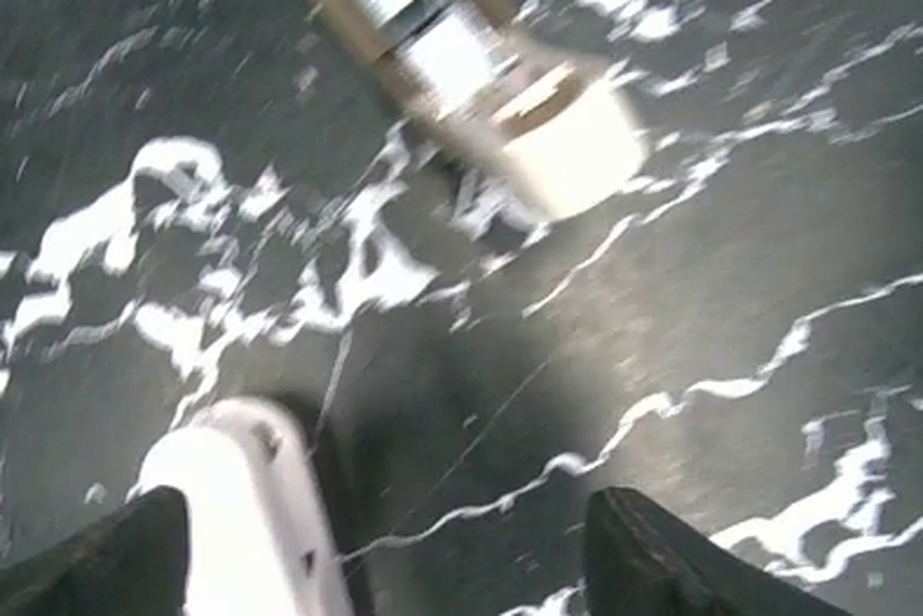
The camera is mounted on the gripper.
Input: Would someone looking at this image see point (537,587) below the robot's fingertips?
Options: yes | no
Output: yes
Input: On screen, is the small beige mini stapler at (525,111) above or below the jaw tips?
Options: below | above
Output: above
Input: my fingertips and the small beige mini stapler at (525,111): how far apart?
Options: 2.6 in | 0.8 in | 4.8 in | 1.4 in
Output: 2.6 in
